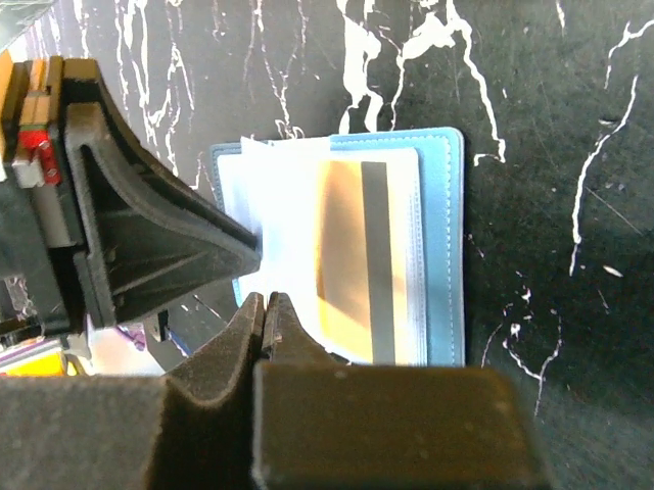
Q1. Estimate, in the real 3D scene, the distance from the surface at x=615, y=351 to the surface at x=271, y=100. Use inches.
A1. Approx. 6.6 inches.

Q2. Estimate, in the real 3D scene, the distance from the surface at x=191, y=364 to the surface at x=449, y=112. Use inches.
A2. Approx. 4.5 inches.

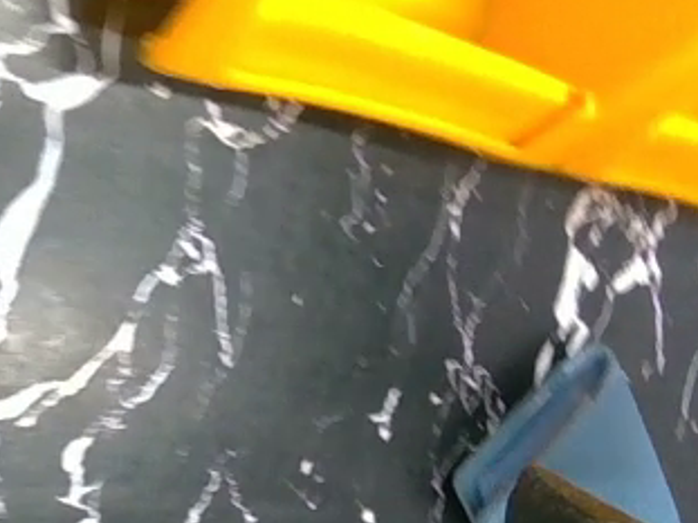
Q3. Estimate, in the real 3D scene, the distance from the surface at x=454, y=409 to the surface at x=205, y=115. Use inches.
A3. Approx. 5.3 inches.

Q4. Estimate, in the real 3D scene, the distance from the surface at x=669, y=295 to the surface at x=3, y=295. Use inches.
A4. Approx. 9.9 inches.

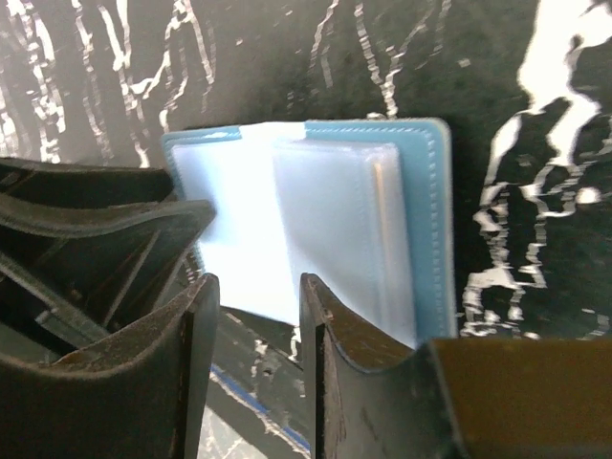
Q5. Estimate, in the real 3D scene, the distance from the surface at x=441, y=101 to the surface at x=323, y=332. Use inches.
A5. Approx. 3.3 inches.

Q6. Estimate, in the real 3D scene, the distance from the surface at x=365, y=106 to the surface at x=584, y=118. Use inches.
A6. Approx. 2.5 inches.

